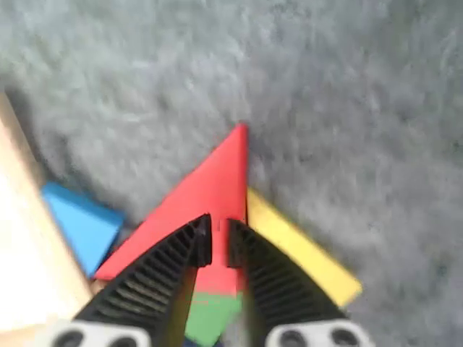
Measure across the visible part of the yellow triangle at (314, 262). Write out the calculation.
Real size ≈ 6.8 cm
Opposite edges: (247, 203), (354, 298)
Size in the image = √((354 − 247)² + (298 − 203)²) = 143 px
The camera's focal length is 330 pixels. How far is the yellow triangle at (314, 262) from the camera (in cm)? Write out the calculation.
Depth = focal length × real size / size in the image = 330 × 6.8 / 143 = 15.7 cm
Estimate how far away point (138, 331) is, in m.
0.074
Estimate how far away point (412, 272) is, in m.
0.152
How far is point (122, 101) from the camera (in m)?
0.137
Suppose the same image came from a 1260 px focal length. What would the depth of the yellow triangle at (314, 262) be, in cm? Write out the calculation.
Depth = focal length × real size / size in the image = 1260 × 6.8 / 143 = 59.9 cm
